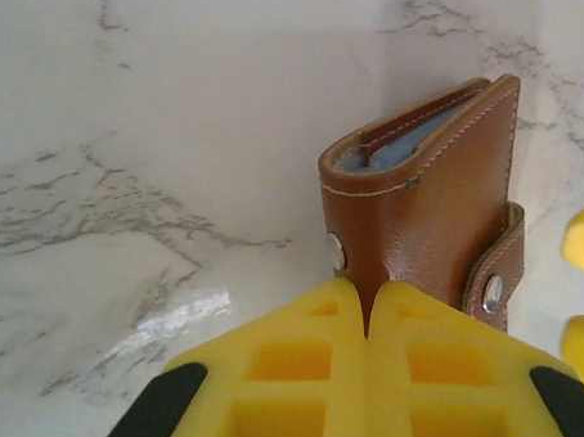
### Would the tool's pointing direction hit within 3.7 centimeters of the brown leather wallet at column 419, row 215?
Yep.

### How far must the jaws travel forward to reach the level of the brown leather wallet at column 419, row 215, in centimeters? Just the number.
1.0

